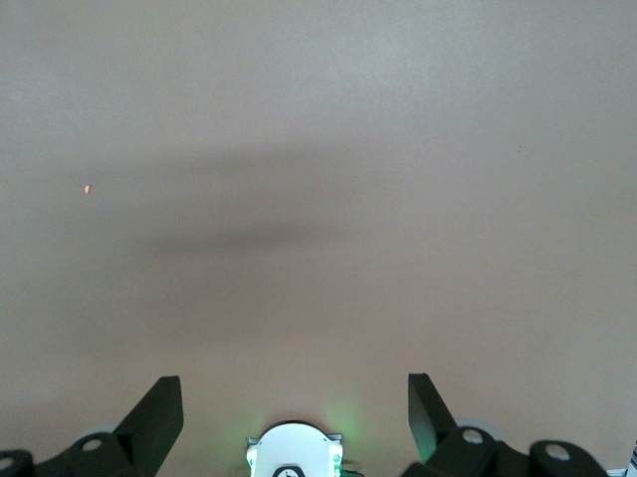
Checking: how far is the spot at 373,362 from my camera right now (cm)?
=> 68.9cm.
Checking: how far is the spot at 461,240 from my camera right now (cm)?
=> 61.0cm.
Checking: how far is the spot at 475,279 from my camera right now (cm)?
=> 63.3cm.
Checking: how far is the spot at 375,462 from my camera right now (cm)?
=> 77.1cm.
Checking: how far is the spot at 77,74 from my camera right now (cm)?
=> 52.9cm.
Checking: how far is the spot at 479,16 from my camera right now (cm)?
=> 50.4cm.
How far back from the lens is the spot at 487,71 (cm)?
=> Depth: 52.7cm.
